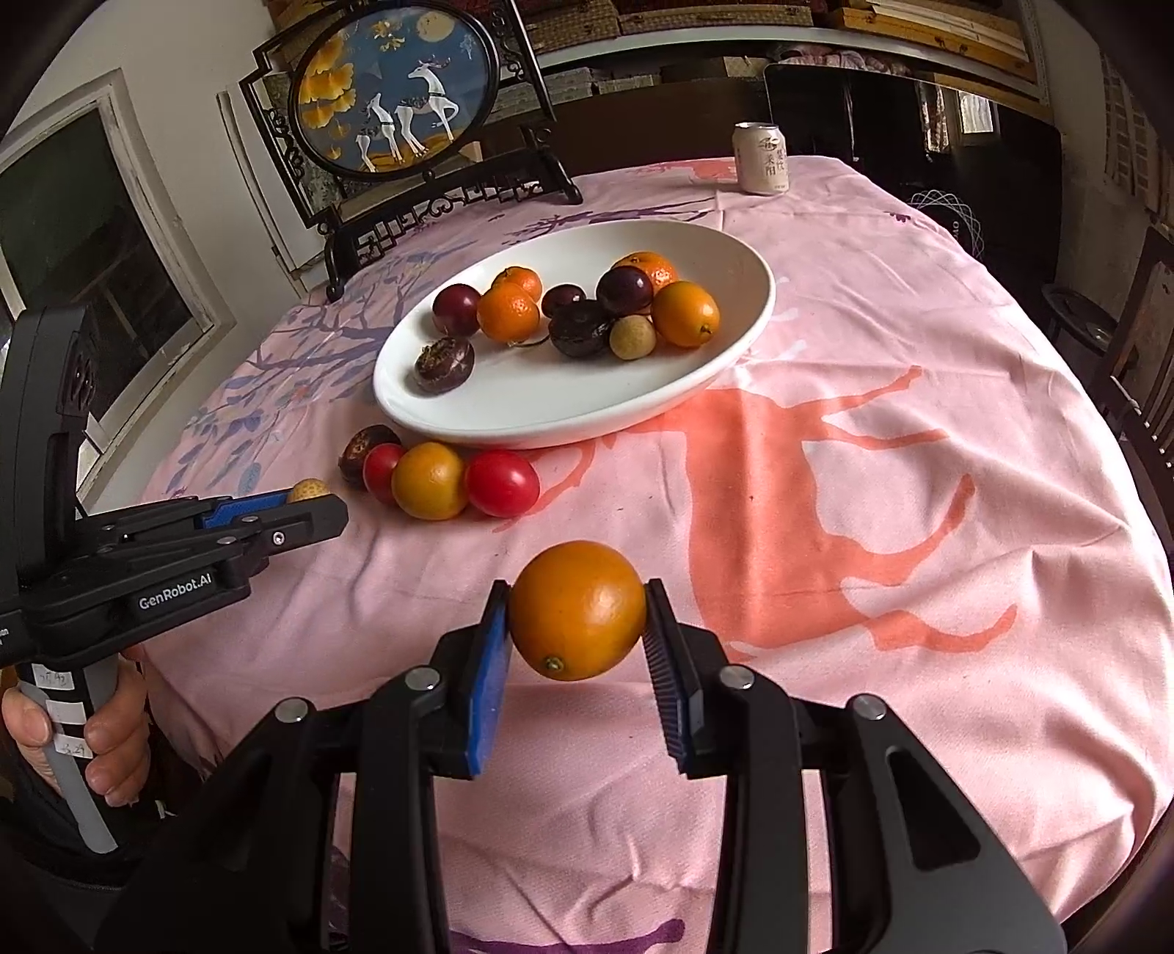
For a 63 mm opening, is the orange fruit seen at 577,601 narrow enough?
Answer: yes
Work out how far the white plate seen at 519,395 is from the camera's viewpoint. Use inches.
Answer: 9.8
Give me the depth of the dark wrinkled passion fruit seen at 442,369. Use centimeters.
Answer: 25.6
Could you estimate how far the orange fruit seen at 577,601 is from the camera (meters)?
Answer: 0.101
